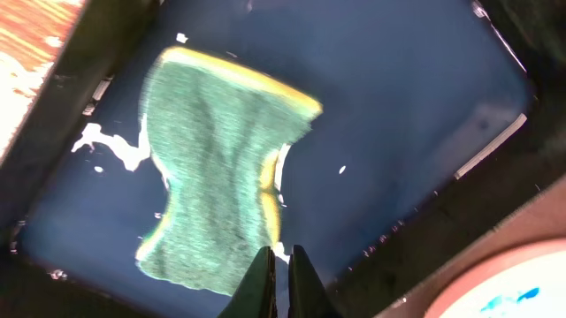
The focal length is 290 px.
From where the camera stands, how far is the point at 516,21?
0.399 feet

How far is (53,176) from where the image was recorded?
0.15 meters

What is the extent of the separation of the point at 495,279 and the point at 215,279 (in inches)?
7.86

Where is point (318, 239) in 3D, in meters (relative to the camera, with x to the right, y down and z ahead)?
(0.022, 0.050, 0.179)

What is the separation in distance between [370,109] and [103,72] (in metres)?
0.12

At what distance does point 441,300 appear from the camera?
0.21 meters

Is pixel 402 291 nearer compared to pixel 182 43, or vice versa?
pixel 182 43

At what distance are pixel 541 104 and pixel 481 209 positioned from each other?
6.3 centimetres

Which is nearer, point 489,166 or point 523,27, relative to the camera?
point 523,27

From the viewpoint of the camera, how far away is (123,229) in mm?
166

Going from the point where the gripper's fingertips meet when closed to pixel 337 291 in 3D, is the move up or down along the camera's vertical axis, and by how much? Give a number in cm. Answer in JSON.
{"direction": "down", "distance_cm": 5.4}

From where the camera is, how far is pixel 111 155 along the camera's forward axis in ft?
0.48

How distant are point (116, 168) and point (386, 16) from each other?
0.501ft

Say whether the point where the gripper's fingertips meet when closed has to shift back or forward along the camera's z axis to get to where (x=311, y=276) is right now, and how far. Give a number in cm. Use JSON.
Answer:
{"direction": "back", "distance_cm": 2.3}

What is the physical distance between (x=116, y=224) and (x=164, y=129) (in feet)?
0.27

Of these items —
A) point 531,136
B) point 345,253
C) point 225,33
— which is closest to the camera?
point 225,33

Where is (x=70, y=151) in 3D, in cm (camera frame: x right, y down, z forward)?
(-10.8, -0.4, 14.4)

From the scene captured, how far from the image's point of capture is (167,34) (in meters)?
0.13

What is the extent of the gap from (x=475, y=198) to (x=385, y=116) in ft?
0.22

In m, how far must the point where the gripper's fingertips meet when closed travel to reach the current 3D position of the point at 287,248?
0.09

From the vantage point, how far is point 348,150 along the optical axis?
155 millimetres

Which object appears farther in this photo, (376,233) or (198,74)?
(376,233)

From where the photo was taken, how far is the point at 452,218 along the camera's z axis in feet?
0.51

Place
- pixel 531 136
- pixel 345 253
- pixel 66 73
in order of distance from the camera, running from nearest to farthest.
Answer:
pixel 66 73 → pixel 531 136 → pixel 345 253

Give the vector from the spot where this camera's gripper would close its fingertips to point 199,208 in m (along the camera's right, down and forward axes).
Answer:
(-0.038, -0.011, 0.038)

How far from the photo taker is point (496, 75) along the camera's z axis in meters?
0.14

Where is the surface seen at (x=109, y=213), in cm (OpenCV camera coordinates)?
(-9.8, 3.0, 16.1)
